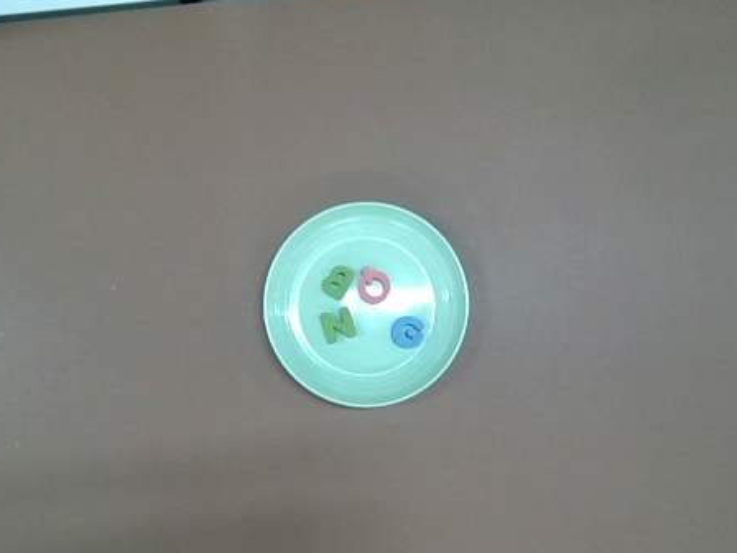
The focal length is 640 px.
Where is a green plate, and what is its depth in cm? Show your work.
Location: (367, 288)
Endpoints: (264, 305), (468, 305)
Size in pixels = 468 − 264 = 204 px
Physical size ≈ 19.8 cm
Distance from the camera = focal length × physical size / size in pixels = 640 × 19.8 / 204 = 62.1 cm
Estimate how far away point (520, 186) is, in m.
0.636
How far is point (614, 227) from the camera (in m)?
0.633
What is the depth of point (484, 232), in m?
0.636
